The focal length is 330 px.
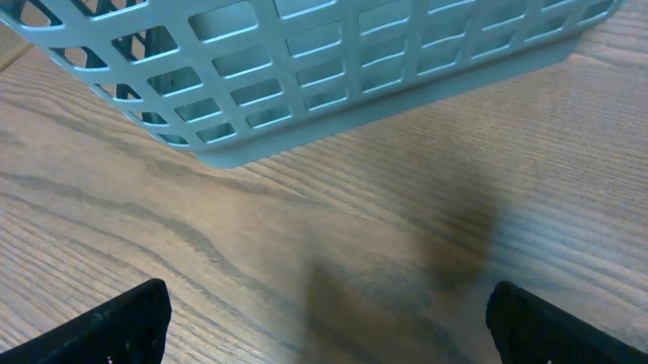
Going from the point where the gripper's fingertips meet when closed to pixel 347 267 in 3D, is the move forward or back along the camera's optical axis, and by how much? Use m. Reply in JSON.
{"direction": "forward", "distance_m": 0.102}

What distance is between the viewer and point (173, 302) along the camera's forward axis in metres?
0.203

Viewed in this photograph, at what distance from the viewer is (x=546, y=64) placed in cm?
24.3

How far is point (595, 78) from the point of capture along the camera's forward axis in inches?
9.34

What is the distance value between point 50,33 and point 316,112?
12.8 cm

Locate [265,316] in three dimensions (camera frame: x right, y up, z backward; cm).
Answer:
(-3.5, -7.8, -19.0)

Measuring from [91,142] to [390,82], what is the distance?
0.855 feet

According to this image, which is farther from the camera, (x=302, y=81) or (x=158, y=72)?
(x=302, y=81)

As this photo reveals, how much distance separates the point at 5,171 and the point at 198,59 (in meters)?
0.266

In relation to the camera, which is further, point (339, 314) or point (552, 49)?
point (552, 49)

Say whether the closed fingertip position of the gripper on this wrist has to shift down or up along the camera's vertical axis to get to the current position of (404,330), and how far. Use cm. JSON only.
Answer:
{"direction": "down", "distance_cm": 4.6}

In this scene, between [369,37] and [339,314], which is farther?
[339,314]

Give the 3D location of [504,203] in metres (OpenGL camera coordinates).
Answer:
(0.109, -0.013, -0.201)

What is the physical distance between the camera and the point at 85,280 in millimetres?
219

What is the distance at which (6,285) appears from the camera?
22.7 centimetres

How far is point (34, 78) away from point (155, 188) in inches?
9.29

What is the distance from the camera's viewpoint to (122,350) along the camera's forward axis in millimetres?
78

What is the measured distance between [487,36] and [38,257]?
1.090 feet

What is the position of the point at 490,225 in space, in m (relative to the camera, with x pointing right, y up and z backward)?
(0.098, -0.026, -0.196)

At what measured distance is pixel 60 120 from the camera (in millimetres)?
306

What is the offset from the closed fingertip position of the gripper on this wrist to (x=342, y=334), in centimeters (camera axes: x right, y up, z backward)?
(1.0, -4.9, -8.4)

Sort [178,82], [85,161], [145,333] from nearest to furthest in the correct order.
[145,333]
[178,82]
[85,161]

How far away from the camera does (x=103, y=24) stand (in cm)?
12.1

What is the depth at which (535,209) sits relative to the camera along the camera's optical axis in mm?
196

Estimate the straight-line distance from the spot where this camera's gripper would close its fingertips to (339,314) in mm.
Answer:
98

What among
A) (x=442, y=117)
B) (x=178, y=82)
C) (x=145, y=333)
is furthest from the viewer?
(x=442, y=117)

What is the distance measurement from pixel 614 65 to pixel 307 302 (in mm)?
278
